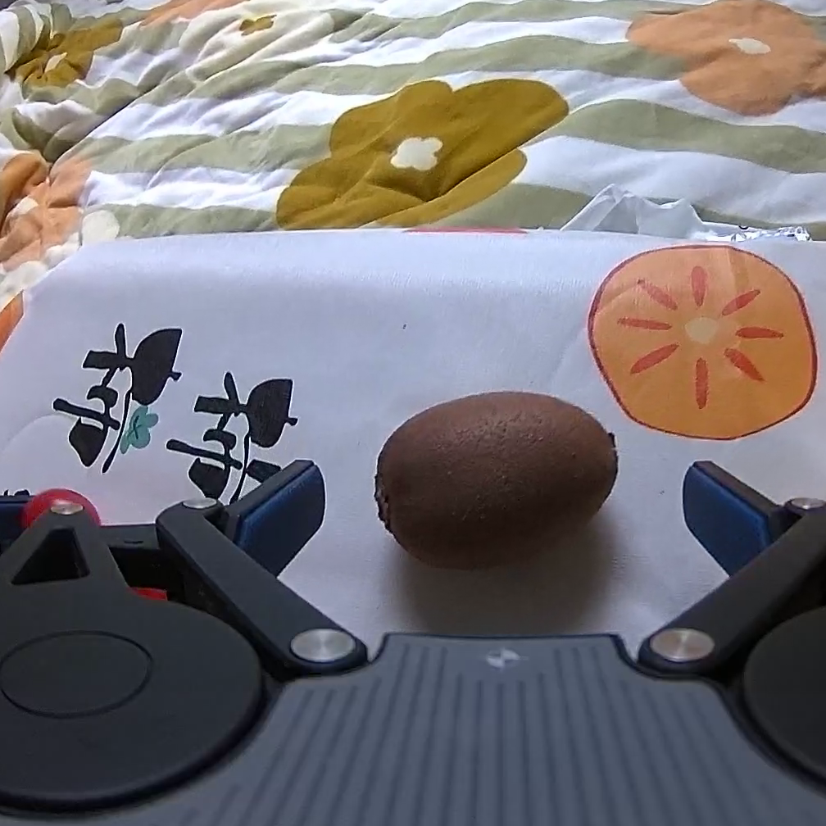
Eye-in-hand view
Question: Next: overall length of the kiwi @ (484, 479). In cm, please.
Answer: about 6.7 centimeters

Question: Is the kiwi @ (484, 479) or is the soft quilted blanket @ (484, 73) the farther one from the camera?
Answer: the soft quilted blanket

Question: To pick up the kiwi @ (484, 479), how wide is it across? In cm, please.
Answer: about 4.8 centimeters

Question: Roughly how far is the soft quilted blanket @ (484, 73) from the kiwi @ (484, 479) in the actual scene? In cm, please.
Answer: about 59.3 centimeters

